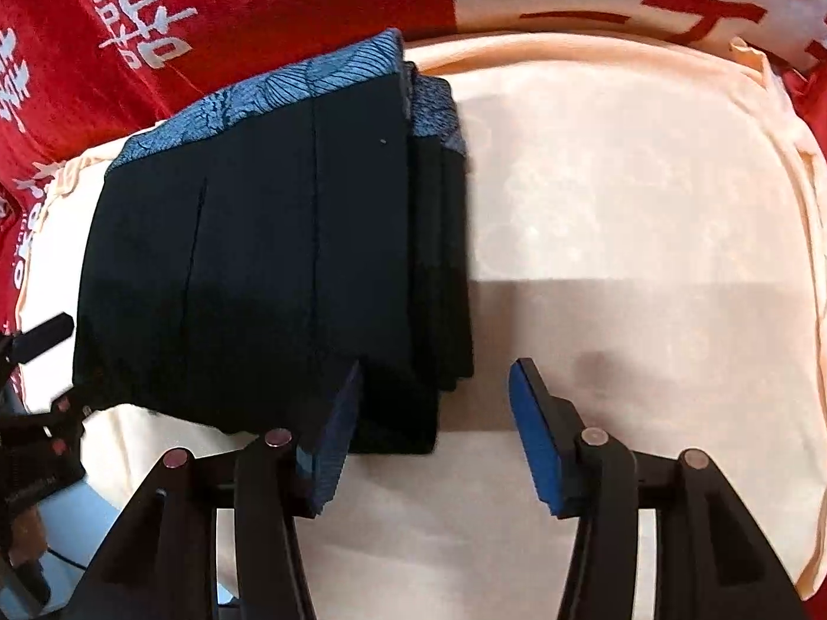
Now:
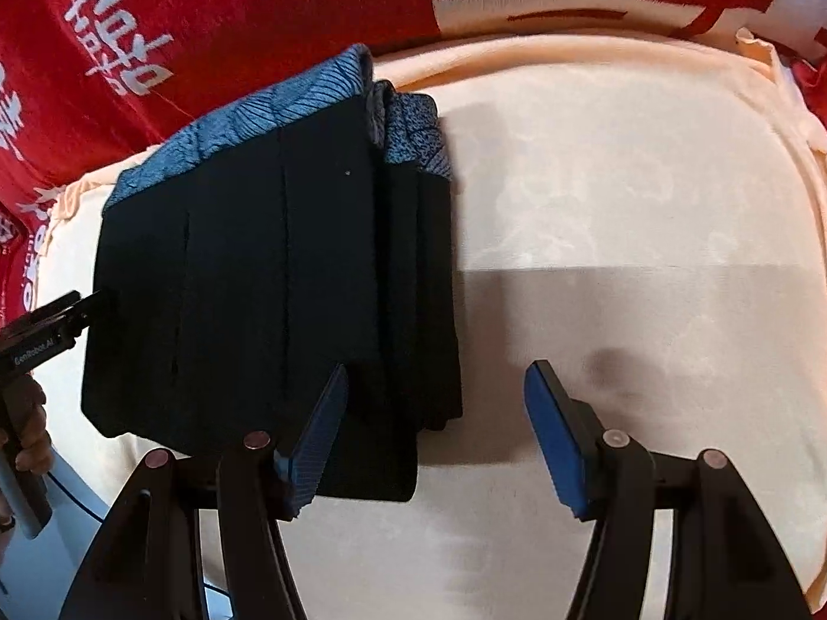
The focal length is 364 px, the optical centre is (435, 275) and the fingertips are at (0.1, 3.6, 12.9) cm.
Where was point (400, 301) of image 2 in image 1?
[423, 258]
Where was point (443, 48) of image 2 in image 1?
[459, 40]
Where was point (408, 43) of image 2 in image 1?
[426, 33]
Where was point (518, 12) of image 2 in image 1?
[530, 11]
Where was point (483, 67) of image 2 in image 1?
[496, 59]
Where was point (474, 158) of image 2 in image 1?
[485, 142]
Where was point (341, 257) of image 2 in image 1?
[372, 216]
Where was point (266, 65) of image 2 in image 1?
[289, 44]
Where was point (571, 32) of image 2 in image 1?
[578, 32]
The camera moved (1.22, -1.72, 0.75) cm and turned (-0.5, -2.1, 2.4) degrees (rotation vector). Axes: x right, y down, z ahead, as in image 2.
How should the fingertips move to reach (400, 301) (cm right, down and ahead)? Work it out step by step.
Match in image 1: (423, 258)
Lens distortion: small
Without the rotation = (423, 258) rotated by (0.5, 2.1, -2.4) degrees = (436, 255)
Disparity in y = 255 - 301 = -46 px
Pixels from centre = 255 - 275 = -20 px
Depth = (focal length * move down - pixels from centre * move ahead) / disparity = (364 * (-1.72) - (-20) * 0.75) / (-46) = (-626.08 - (-15)) / (-46) = -611.08 / (-46) = 13.3 cm
Right of the camera = (x - centre x) * depth / focal length = (400 - 435) * 13.3 / 364 = -1.3 cm
Down from the camera = (y - centre y) * depth / focal length = (301 - 275) * 13.3 / 364 = 1.0 cm
Offset = (right, down, depth) - fingertips = (-1.3, 1.0, 13.3) - (0.1, 3.6, 12.9) = (-1.4, -2.6, 0.4) cm
Between the fingers? no
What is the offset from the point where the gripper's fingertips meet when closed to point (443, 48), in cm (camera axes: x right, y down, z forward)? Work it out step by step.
Match in image 1: (459, 40)
Lens distortion: noticeable, but triangulation still works here
Without the rotation = (459, 40) rotated by (0.5, 2.1, -2.4) degrees = (463, 34)
Disparity in x = 463 - 443 = 20 px
Pixels from centre = 463 - 435 = 28 px
Depth = (focal length * move right - pixels from centre * move ahead) / disparity = (364 * 1.22 - 28 * 0.75) / 20 = (444.08 - 21) / 20 = 423.08 / 20 = 21.2 cm
Right of the camera: about 0.6 cm
Down from the camera: about -15.4 cm
Offset = (right, down, depth) - fingertips = (0.6, -15.4, 21.2) - (0.1, 3.6, 12.9) = (0.5, -19.0, 8.3) cm
Between the fingers? no
